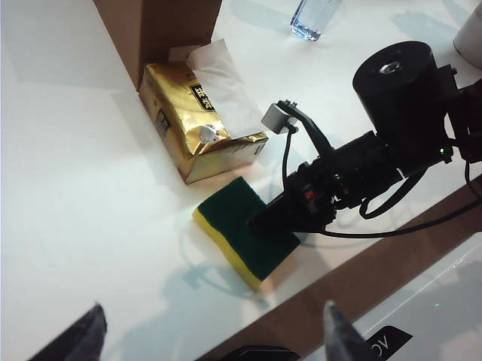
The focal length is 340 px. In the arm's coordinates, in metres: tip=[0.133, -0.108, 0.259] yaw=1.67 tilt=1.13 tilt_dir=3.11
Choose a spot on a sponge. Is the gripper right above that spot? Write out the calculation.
Sponge: at (245, 241)
Where the gripper would land: below the image
Offset right in the image ≈ 0.069 m
Offset up in the image ≈ 0.129 m
Image right, in the arm's axes = (cos(yaw), sin(yaw)) = (cos(1.67), sin(1.67)) = (-0.099, 0.995)
Image up, in the arm's axes = (-sin(yaw), cos(yaw)) = (-0.995, -0.099)
Move = offset right × image right + offset up × image up = 0.069 × (-0.099, 0.995) + 0.129 × (-0.995, -0.099) = (-0.135, 0.056) m
Target = tip + move = (0.133, -0.108) + (-0.135, 0.056) = (-0.002, -0.052) m
Length of the move = √((-0.135)² + 0.056²) = 0.146 m
Lined up (within 0.02 m)? 0.146 ≥ 0.02, so no
